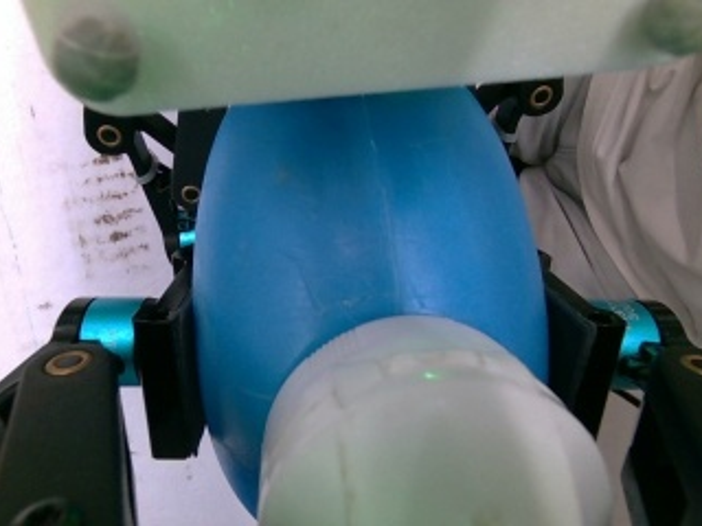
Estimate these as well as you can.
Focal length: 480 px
The range from the camera to the point at (x=652, y=496) is 73 mm.
The picture puts the point at (x=233, y=419) at a depth of 76 mm.
The z-distance from the camera to the point at (x=483, y=312) is 76 mm.
In the real scene, the point at (x=652, y=496) and the point at (x=255, y=209) are separated by 73 mm, point to point.
Along the camera's viewing axis, the point at (x=514, y=325) is 80 mm out.
